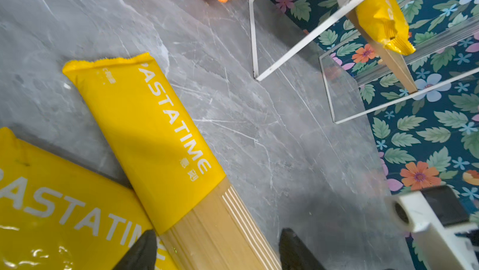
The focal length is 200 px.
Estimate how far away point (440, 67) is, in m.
0.635
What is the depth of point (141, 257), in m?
0.073
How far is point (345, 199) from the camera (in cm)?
41.4
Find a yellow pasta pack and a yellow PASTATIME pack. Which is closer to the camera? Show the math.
Yellow pasta pack: pixel (380, 15), depth ~ 21.7 cm
Yellow PASTATIME pack: pixel (169, 163), depth ~ 17.8 cm
Compare the depths: 17.8 < 21.7
Closer: yellow PASTATIME pack
